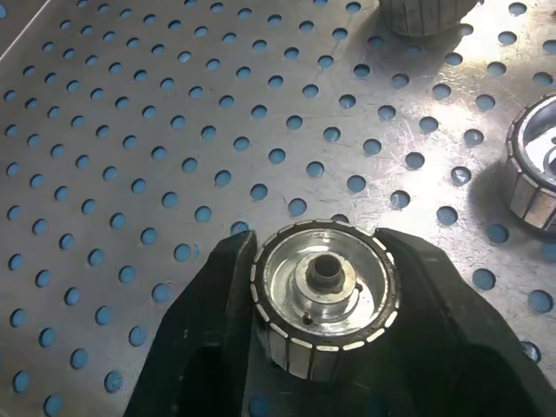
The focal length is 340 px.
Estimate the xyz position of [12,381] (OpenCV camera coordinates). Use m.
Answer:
(-0.090, 0.058, 0.115)

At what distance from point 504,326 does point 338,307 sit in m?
0.034

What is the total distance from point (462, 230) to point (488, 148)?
0.106ft

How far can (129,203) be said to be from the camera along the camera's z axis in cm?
13.4

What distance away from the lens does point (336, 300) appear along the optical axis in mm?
83

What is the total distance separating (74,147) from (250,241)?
101 millimetres

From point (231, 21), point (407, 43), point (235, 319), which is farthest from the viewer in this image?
point (231, 21)

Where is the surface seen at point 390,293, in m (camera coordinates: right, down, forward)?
(0.029, 0.021, 0.089)

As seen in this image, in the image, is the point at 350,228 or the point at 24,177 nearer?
the point at 350,228

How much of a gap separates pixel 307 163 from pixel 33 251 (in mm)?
114

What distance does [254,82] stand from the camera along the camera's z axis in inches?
5.68

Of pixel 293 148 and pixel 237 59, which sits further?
pixel 237 59

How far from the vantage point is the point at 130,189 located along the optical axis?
0.446 ft

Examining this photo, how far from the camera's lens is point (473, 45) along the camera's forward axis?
0.131 meters

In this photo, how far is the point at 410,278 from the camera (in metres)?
0.086

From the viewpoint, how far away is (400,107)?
5.03 inches

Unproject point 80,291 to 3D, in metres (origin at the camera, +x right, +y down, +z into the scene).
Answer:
(-0.073, 0.030, 0.124)

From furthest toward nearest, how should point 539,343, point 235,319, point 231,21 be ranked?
point 231,21 → point 539,343 → point 235,319

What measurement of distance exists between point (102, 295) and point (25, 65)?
0.140 metres

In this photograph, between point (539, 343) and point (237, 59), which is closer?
point (539, 343)

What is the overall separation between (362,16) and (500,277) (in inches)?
4.62

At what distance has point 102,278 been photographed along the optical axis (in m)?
0.124

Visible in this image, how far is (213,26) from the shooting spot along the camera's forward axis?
16.1cm
